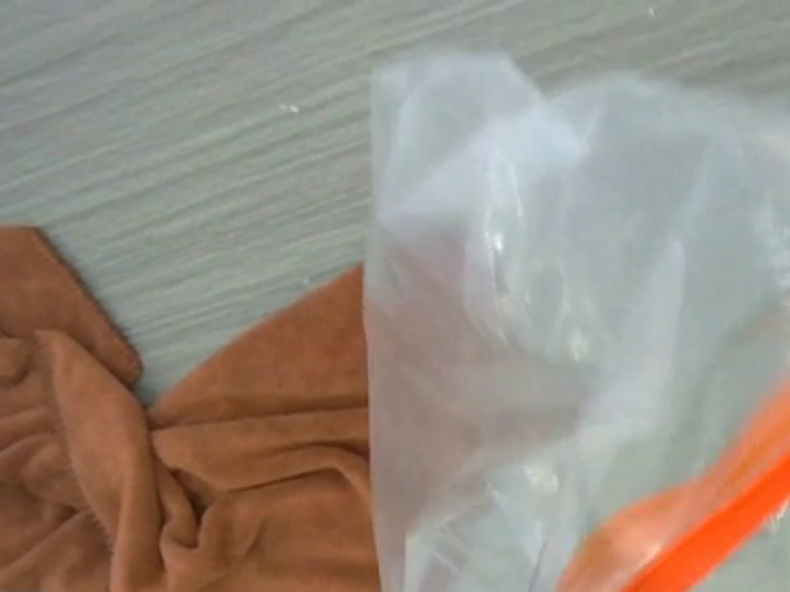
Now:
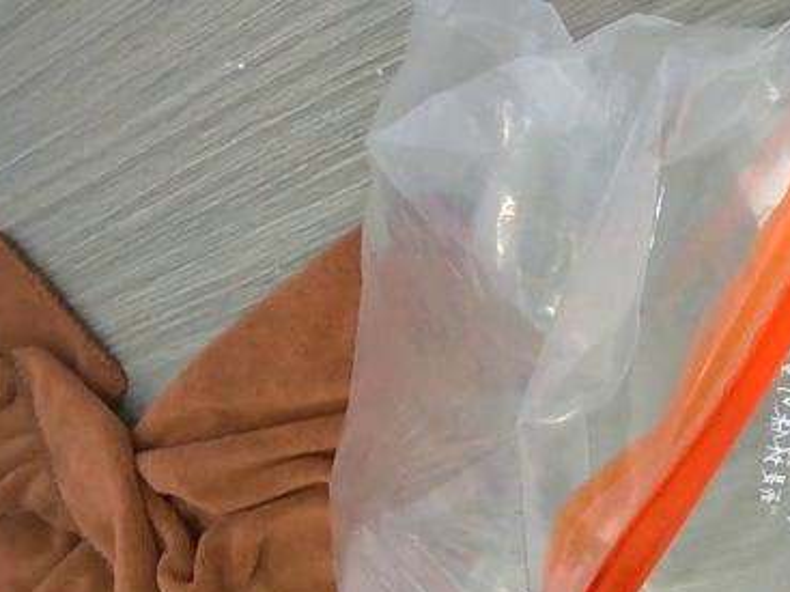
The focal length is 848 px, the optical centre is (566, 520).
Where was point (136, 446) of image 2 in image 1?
[151, 425]
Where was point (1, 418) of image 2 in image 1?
[7, 395]
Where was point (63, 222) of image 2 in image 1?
[100, 224]
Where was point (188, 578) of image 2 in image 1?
[192, 544]
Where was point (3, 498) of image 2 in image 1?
[2, 467]
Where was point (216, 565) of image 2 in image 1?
[220, 535]
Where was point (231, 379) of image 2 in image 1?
[253, 370]
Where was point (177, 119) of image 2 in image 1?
[228, 146]
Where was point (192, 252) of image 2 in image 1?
[226, 260]
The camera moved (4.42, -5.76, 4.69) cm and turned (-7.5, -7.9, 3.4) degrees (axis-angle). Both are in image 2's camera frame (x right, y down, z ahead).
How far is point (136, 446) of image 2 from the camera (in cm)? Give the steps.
In image 1: (151, 425)
Lens distortion: small
Without the rotation = (151, 425) rotated by (7.5, 7.9, -3.4) degrees = (273, 340)
Disparity in x = 273 - 136 = 137 px
Pixels from centre = 273 - 566 = -293 px
Depth = (focal length · move right - pixels from centre · move ahead) / disparity = (848 · 4.42 - (-293) · 4.69) / 137 = (3748.16 - (-1374.17)) / 137 = 5122.33 / 137 = 37.4 cm
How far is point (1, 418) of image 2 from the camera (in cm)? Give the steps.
In image 1: (7, 395)
Lens distortion: too large to triangulate
Depth by eye ≈ 40.7 cm
